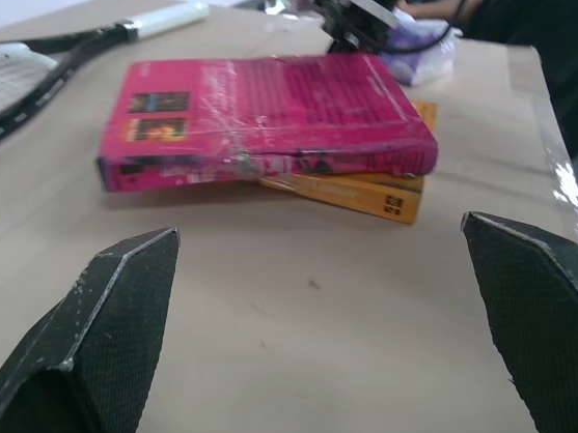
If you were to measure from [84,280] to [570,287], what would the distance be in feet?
0.256

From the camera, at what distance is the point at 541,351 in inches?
2.81

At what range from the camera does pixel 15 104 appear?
35.3 centimetres

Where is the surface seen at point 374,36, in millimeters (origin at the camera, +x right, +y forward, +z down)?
(82, 392, -173)

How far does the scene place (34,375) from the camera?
5.3 cm

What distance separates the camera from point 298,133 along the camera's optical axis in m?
0.288

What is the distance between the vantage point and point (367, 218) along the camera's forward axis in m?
0.286

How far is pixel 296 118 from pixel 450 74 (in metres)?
0.312

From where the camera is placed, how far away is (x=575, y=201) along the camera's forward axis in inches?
12.81

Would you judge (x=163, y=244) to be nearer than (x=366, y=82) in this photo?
Yes

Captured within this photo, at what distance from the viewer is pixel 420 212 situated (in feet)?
0.969

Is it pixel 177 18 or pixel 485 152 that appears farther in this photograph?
pixel 177 18

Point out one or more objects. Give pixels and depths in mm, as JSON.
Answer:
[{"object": "book", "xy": [262, 110], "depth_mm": 313}]

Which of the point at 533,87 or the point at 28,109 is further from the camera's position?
the point at 533,87

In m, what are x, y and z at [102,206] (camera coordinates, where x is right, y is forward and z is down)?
(-0.128, 0.279, -0.007)

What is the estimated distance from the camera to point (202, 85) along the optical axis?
0.345 metres

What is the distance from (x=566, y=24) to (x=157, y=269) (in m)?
1.010

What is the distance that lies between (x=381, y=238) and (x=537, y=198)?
0.148 meters
